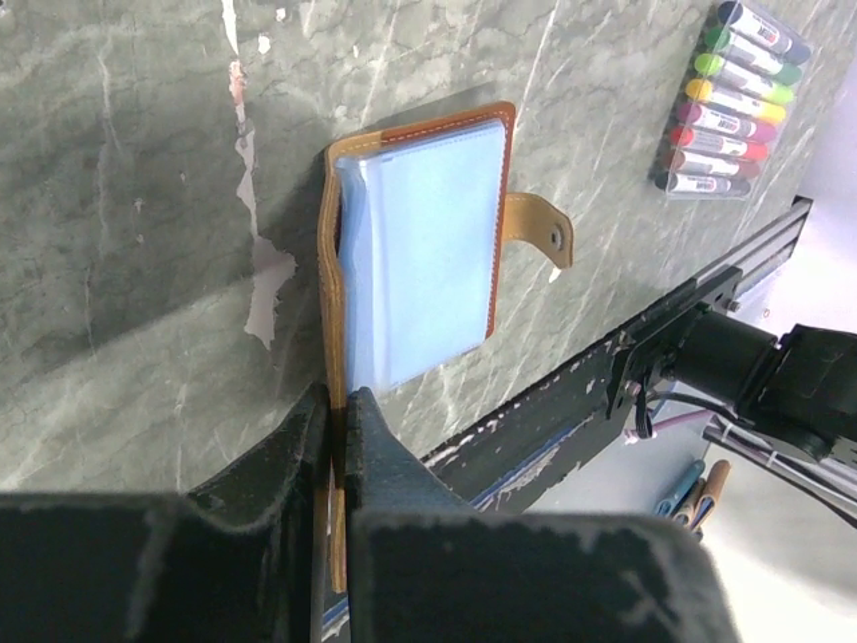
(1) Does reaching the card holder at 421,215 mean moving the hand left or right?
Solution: Right.
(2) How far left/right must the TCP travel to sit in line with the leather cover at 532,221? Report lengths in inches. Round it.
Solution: 3 in right.
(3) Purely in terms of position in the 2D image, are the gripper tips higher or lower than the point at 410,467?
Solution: Higher.
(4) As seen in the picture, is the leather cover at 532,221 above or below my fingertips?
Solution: Above.
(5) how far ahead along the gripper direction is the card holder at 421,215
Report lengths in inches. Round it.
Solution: 3 in.
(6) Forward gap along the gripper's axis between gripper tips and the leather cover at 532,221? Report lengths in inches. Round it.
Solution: 4 in.
